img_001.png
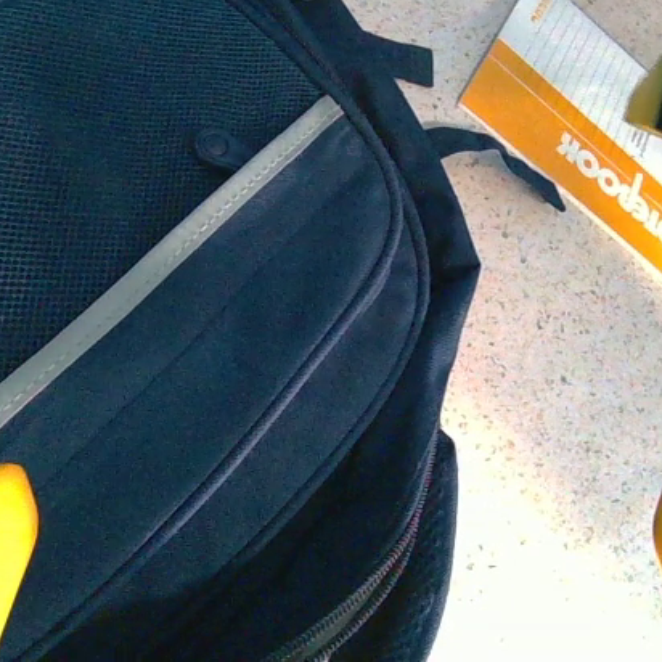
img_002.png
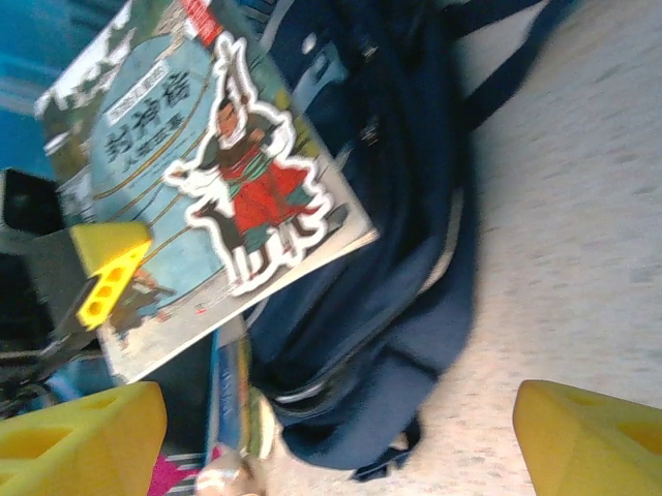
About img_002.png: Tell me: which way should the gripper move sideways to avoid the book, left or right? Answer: right
